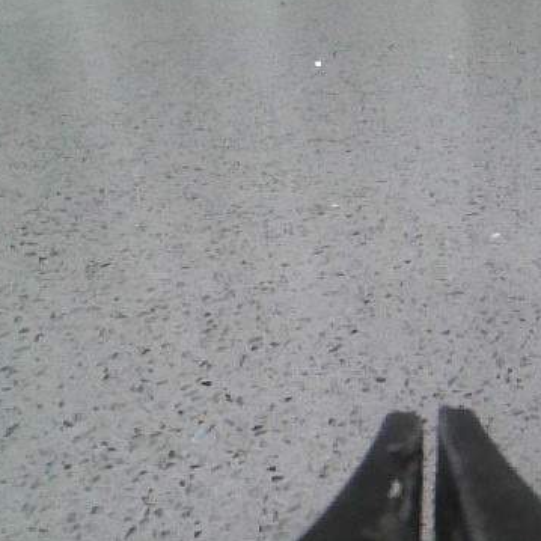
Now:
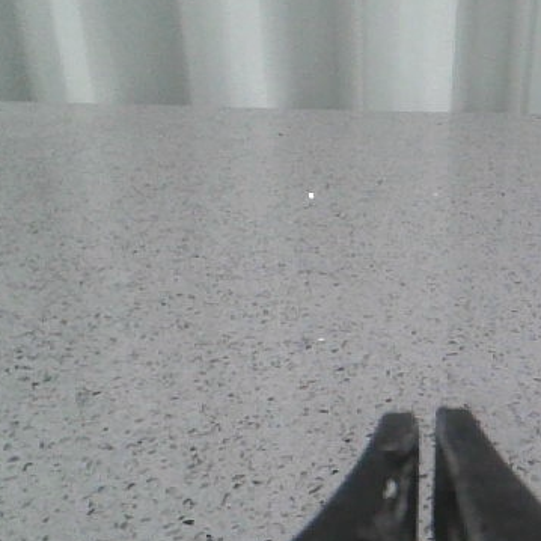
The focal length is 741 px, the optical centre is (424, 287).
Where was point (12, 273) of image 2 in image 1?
[12, 153]
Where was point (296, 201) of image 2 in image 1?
[302, 70]
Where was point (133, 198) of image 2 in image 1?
[132, 74]
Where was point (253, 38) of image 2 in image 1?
out of view
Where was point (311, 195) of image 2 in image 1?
[318, 63]
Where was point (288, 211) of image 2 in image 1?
[295, 81]
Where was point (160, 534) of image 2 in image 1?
[178, 395]
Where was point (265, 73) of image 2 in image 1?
out of view
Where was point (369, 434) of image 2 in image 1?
[389, 295]
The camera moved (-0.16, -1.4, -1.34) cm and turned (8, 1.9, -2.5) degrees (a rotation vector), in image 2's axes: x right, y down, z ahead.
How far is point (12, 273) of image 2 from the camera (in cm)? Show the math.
Same point in image 1: (12, 153)
Lens distortion: too large to triangulate
Estimated depth ≈ 33.7 cm
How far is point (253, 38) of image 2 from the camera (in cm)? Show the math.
Same point in image 1: out of view, so can't triangulate
Estimated depth ≈ 62.0 cm
